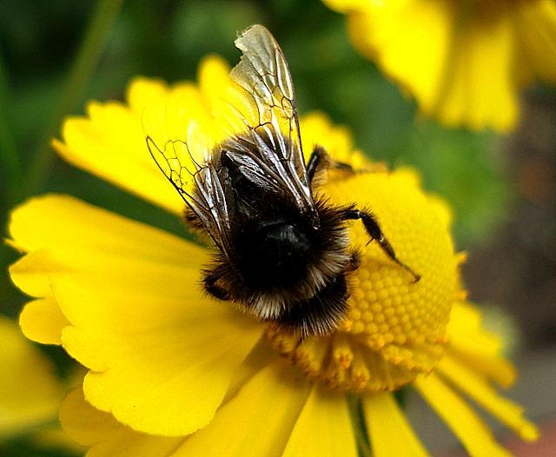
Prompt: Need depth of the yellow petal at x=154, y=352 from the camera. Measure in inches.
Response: 3 in.

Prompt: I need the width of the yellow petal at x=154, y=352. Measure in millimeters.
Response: 10 mm.

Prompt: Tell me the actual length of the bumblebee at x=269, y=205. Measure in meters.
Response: 0.02 m.

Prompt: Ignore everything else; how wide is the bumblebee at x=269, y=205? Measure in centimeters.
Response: 1 cm.

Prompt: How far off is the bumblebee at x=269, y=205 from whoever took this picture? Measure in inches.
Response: 3 in.

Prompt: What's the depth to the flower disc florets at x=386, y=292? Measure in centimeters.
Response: 8 cm.

